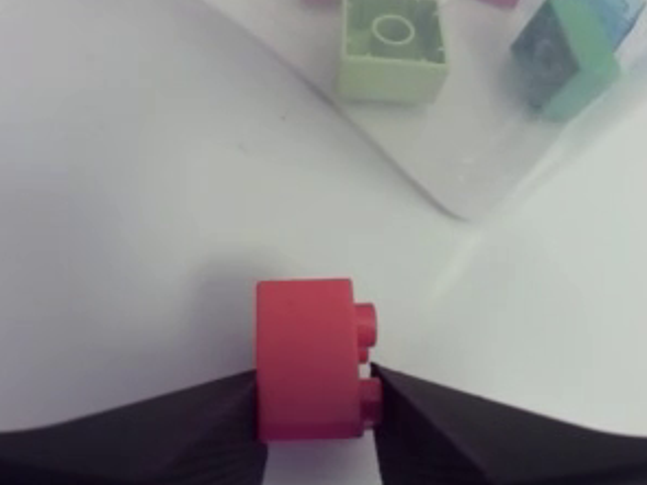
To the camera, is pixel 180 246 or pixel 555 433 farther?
pixel 180 246

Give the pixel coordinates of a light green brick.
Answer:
(393,40)

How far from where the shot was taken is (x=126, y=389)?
0.12 metres

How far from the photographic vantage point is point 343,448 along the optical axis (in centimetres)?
12.2

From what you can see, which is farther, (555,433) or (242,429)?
(242,429)

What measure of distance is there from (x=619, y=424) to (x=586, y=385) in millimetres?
18

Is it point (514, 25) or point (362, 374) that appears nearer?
point (362, 374)

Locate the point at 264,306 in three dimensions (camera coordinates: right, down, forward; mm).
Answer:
(-12, 12, 96)

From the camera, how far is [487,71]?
0.17m

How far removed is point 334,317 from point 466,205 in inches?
2.90

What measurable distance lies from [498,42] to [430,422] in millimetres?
161

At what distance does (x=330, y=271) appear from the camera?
5.49 inches

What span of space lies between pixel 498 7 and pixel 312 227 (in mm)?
128

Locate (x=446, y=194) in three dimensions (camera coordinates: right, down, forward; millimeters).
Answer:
(38, -15, 151)

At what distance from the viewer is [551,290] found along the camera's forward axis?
0.14 metres

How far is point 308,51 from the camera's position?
16.8cm

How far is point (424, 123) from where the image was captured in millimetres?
160

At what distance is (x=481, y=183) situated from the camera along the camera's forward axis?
0.502ft
